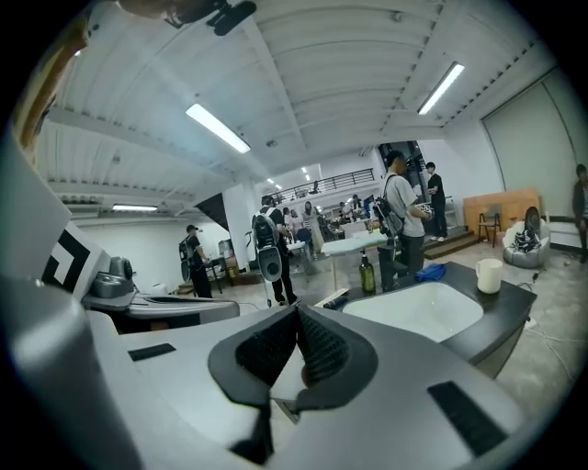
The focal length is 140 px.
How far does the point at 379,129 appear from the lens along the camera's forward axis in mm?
2508

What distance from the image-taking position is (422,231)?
3.565 ft

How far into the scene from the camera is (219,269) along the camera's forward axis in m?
3.913

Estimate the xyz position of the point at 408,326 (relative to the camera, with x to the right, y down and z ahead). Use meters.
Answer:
(0.347, 0.277, 0.317)

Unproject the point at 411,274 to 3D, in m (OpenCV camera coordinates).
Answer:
(0.560, 0.186, 0.555)

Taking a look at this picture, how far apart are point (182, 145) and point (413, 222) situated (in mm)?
3483

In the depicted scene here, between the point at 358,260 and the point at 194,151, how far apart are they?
412.5 centimetres

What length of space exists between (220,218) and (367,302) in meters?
5.259

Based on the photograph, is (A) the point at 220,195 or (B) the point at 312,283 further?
(A) the point at 220,195

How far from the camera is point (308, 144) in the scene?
2877mm

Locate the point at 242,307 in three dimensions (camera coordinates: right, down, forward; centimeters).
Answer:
(-99.8, 130.5, 230.1)

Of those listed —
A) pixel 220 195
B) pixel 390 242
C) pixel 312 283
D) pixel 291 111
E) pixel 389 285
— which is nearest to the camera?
pixel 389 285

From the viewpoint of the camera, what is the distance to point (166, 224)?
4090 millimetres

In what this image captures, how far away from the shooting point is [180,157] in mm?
1859

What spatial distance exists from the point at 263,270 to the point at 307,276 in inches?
59.47

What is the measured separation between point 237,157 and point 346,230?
10.776 feet

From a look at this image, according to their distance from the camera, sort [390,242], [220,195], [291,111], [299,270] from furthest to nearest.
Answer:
1. [220,195]
2. [299,270]
3. [291,111]
4. [390,242]

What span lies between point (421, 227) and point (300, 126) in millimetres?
2284

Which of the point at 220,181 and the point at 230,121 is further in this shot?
the point at 220,181

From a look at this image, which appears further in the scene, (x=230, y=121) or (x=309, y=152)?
(x=309, y=152)

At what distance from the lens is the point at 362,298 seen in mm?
519

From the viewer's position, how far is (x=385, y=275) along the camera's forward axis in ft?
1.740

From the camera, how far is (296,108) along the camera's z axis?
1.745 m
